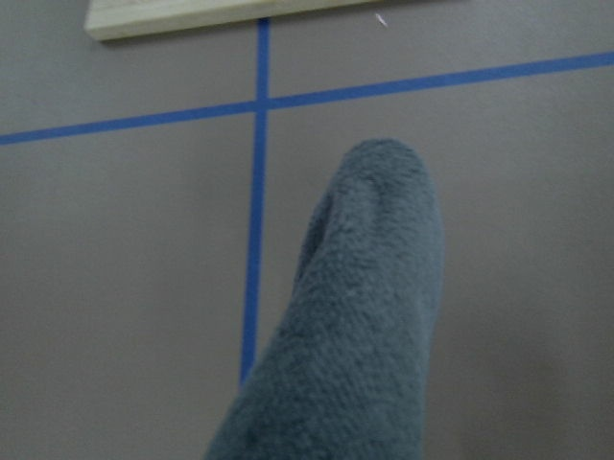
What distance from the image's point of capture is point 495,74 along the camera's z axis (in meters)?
0.308

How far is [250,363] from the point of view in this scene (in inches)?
11.56

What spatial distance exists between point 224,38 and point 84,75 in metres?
0.135

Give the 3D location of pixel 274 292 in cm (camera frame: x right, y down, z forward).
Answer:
(-2.3, 4.4, 30.3)

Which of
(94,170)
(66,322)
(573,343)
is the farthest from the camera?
(94,170)

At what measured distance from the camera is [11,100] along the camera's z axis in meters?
0.412

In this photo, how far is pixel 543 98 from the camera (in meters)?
0.296

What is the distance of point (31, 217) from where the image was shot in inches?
14.54

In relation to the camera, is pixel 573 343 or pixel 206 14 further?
pixel 206 14

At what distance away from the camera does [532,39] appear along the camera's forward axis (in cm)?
30.8

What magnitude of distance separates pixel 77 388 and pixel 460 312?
0.888 feet

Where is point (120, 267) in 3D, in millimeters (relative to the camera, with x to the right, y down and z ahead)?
(-142, 30, 336)

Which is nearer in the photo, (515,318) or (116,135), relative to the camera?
(515,318)

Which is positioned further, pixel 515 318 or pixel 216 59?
pixel 216 59

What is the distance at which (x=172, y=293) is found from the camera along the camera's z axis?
32.1cm

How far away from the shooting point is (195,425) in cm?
29.1

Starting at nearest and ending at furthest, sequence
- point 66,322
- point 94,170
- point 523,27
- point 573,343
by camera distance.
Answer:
1. point 573,343
2. point 523,27
3. point 66,322
4. point 94,170

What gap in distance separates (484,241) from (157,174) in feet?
0.806

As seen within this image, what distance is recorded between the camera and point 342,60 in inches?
13.37

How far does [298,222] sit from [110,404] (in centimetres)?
18.3

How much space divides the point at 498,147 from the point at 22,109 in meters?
0.407

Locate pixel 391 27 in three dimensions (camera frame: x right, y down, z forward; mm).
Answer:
(64, -153, 338)

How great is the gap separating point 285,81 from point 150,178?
131 millimetres
